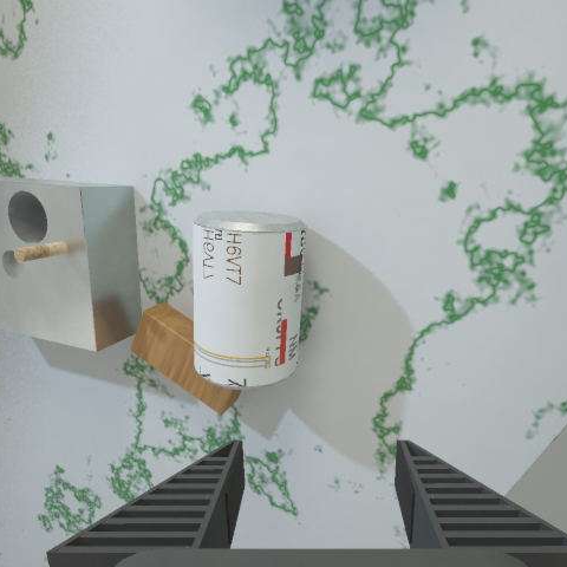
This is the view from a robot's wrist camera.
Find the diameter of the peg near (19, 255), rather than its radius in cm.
1.0
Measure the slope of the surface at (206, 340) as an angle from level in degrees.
19
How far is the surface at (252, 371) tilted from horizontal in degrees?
33
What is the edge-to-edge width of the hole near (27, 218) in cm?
4.1
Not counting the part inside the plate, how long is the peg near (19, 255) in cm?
3.4
